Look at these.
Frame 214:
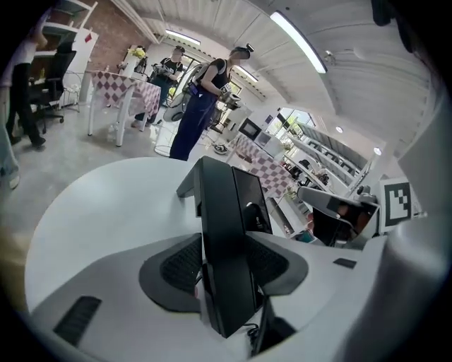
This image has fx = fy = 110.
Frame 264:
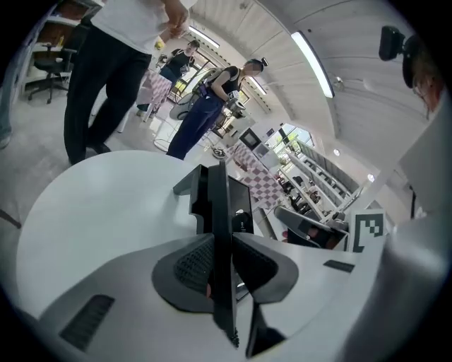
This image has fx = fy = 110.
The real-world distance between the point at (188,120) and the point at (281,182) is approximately three hundred ninety-two centimetres.
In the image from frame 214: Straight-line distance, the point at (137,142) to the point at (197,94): one hundred eight centimetres.
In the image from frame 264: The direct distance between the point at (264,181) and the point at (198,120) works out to ninety-nine centimetres.
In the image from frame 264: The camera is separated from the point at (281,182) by three hundred eighty-two centimetres.
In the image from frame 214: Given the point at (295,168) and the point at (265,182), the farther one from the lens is the point at (295,168).
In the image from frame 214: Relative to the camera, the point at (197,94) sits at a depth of eighty-four centimetres.
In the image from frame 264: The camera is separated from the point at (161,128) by one hundred seventy-three centimetres.
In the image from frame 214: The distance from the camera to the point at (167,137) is one hundred eighty-four centimetres.
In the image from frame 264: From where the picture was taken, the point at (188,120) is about ninety-seven centimetres away.
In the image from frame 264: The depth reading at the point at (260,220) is two hundred ten centimetres.
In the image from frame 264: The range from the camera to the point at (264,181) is one hundred twenty-one centimetres.
